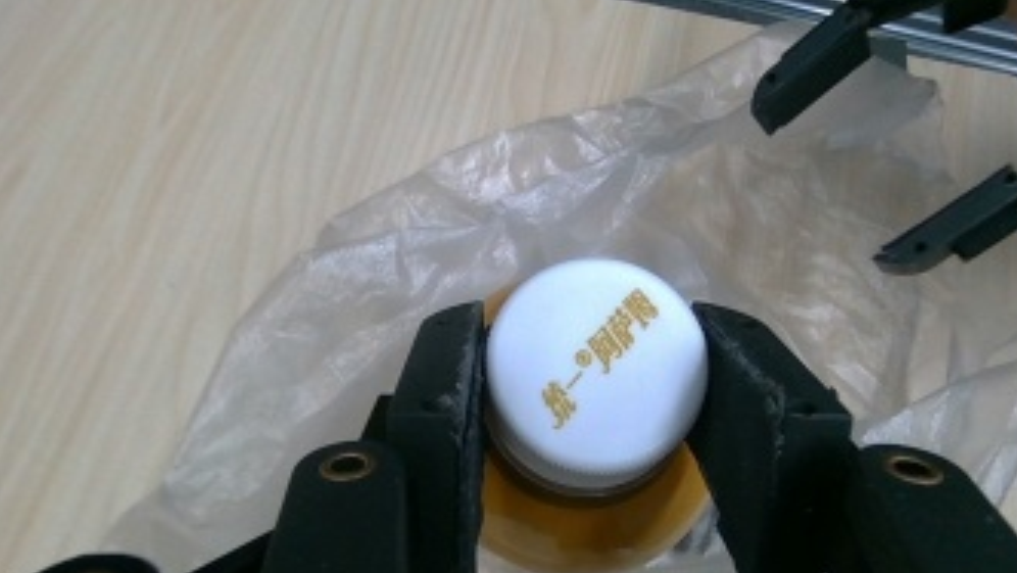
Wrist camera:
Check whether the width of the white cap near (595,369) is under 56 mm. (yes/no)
yes
